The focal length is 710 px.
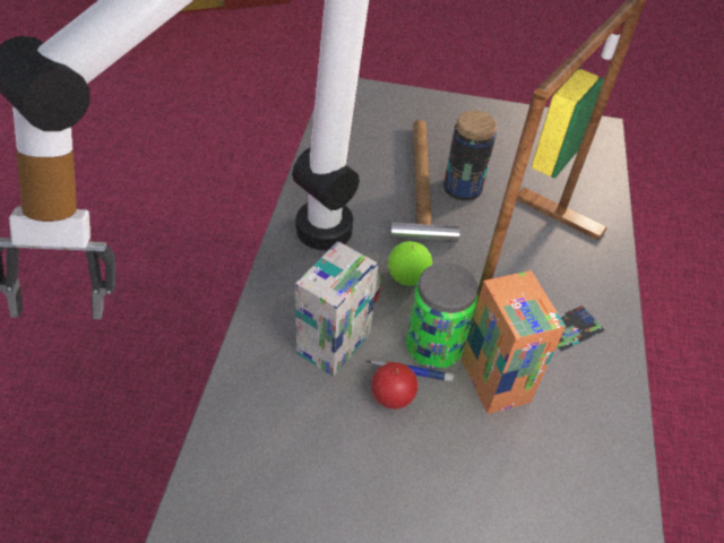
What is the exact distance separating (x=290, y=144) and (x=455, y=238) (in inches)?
48.03

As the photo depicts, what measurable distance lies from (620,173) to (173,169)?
135.1cm

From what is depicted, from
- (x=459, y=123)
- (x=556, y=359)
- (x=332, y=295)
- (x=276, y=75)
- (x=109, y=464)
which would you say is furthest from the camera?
(x=276, y=75)

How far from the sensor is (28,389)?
5.351 feet

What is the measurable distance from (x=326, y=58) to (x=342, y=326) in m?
0.350

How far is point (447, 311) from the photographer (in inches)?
35.88

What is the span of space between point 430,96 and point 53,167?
87.0 cm

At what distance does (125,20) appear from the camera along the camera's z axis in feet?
2.362

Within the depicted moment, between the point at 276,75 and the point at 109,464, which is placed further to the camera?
the point at 276,75

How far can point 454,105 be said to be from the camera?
4.692 ft

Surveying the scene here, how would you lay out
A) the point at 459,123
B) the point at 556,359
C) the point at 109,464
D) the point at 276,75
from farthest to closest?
the point at 276,75 > the point at 109,464 > the point at 459,123 > the point at 556,359

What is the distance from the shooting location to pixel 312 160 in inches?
41.21

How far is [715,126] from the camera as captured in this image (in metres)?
2.461

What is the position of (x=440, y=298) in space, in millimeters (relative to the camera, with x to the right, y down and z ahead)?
(101, 34, 913)

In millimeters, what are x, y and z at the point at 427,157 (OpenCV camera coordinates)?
(118, -206, 1285)

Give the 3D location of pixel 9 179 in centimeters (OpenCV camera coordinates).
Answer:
(-103.7, -27.1, 208.5)

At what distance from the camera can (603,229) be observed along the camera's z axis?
1202 mm

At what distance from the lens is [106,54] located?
0.730 metres

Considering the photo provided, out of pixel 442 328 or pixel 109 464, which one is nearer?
pixel 442 328

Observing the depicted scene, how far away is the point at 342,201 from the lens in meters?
1.088

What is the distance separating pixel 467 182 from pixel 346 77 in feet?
1.147

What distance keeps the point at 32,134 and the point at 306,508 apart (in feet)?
1.732

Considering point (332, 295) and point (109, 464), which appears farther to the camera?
point (109, 464)
